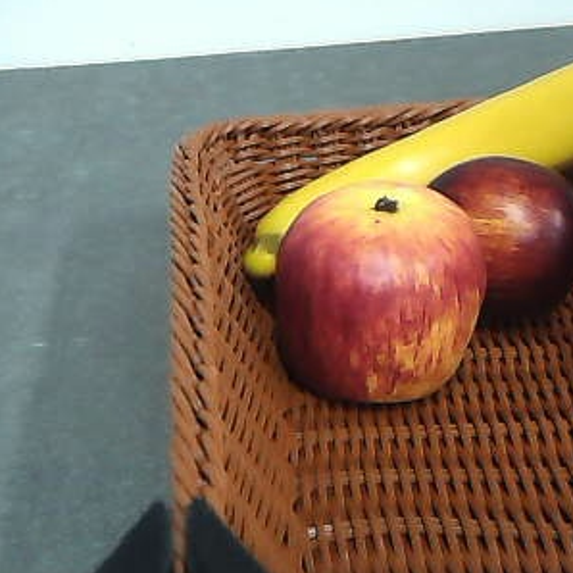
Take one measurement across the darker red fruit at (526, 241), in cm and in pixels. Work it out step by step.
Real size ≈ 5.7 cm
Opposite edges: (494, 158), (549, 301)
Apparent size = √((549 − 494)² + (301 − 158)²) = 153 px
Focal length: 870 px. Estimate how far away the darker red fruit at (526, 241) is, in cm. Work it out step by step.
Distance from the camera = focal length × real size / apparent size = 870 × 5.7 / 153 = 32.4 cm
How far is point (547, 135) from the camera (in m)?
0.35
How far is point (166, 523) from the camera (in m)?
0.11
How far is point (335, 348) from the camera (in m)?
0.29
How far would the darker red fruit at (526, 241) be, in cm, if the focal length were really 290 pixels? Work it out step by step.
Distance from the camera = focal length × real size / apparent size = 290 × 5.7 / 153 = 10.8 cm
